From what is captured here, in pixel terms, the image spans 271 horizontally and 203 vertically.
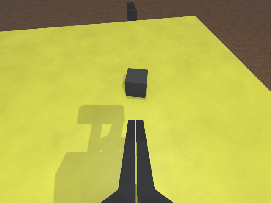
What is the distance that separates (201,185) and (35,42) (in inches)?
19.14

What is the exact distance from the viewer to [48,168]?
198 mm

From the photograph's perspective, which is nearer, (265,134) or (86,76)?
(265,134)

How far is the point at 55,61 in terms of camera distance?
0.341 metres

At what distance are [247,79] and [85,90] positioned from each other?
327mm

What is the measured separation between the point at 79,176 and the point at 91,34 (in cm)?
37.1

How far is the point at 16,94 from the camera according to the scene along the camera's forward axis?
0.280 metres

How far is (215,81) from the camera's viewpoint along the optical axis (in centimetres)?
29.8

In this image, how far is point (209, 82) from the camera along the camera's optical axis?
29.7 centimetres

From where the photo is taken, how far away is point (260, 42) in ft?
6.731

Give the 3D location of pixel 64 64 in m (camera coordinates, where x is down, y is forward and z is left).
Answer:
(-0.084, 0.335, 0.161)

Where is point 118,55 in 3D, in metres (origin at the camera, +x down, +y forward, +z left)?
(-0.112, 0.357, 0.041)

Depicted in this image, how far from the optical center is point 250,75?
1.018ft

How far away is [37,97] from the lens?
275 millimetres

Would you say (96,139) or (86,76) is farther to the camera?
(86,76)

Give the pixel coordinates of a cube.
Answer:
(135,82)

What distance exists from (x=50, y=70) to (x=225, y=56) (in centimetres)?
40.4

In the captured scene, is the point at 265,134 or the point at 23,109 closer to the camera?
the point at 265,134
